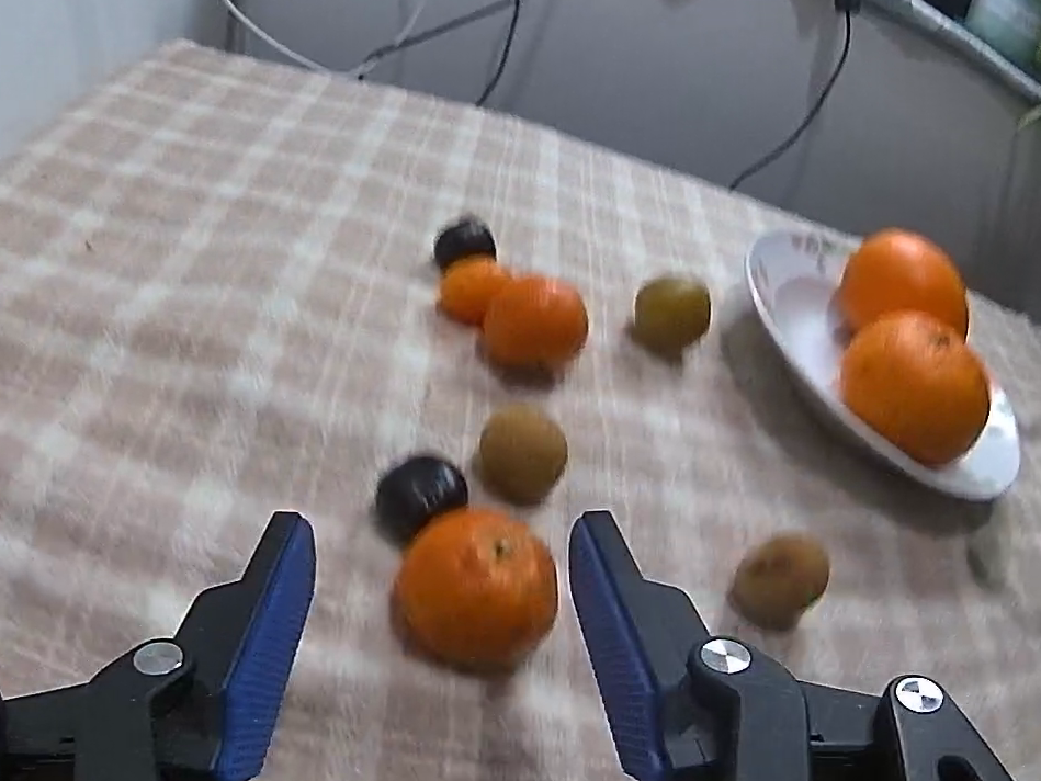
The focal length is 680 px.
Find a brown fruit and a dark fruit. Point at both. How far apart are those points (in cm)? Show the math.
Brown fruit: at (521, 455), depth ~ 19.2 cm
Dark fruit: at (423, 485), depth ~ 17.6 cm
Difference across the image ~ 2.8 cm
Depth difference = 19.2 - 17.6 = 1.6 cm
Total distance = sqrt(difference across the image**2 + depth difference**2) = sqrt(2.8**2 + 1.6**2) = 3.2 cm
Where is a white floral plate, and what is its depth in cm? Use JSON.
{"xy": [795, 267], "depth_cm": 32.1}
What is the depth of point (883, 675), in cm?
17.5
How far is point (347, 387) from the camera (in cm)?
21.5
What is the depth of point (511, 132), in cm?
38.9
